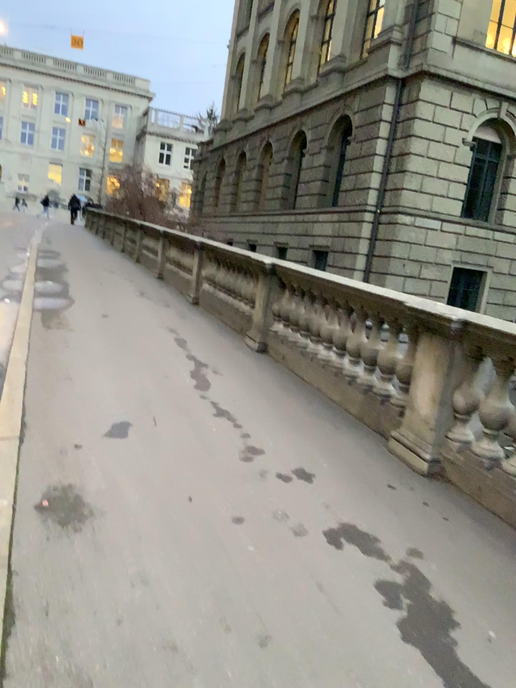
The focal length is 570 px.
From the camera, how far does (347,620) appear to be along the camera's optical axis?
2244mm

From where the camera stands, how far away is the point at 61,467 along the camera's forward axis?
3184 mm

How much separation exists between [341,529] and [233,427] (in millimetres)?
1390

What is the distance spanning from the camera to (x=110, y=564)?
239 centimetres

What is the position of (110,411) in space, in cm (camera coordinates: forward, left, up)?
(410, 105, -53)

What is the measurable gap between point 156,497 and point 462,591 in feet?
5.05

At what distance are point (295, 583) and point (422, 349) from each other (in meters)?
1.93

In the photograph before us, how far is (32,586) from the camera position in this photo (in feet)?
7.19

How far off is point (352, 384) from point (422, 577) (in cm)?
233

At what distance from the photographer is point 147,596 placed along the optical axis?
2.23 m

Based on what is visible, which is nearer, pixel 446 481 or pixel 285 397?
pixel 446 481

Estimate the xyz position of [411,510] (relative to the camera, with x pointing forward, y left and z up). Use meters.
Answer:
(3.20, -0.86, -0.97)

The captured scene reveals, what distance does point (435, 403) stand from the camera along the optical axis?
3.71m

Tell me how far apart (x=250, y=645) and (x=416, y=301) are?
99.1 inches

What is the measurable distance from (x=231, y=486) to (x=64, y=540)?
1007 millimetres

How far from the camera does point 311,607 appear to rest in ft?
7.53

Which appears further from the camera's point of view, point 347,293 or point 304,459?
point 347,293

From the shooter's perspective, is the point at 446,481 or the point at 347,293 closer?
the point at 446,481

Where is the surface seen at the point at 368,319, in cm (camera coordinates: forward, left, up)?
(478, -93, 14)

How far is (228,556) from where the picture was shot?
101 inches

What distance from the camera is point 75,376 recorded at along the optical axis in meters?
4.72
